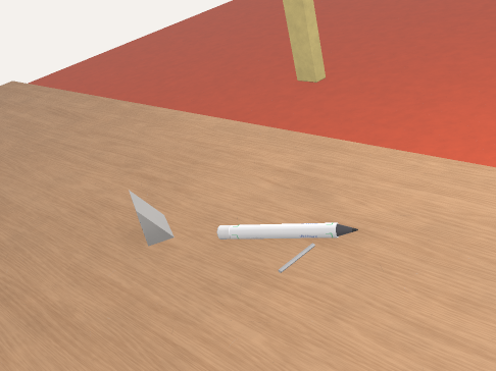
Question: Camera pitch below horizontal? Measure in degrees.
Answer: About 25 deg

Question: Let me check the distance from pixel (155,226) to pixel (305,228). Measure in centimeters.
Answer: About 16.6 cm

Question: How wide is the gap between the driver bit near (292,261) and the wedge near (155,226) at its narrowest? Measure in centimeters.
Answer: About 15.4 cm

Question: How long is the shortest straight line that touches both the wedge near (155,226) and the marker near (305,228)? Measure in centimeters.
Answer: About 5.8 cm

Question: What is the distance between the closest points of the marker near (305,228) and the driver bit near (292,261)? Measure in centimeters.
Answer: About 1.0 cm

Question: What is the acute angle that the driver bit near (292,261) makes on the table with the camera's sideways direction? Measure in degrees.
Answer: About 46 deg

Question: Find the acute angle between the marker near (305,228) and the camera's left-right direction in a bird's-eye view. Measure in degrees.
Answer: About 19 deg

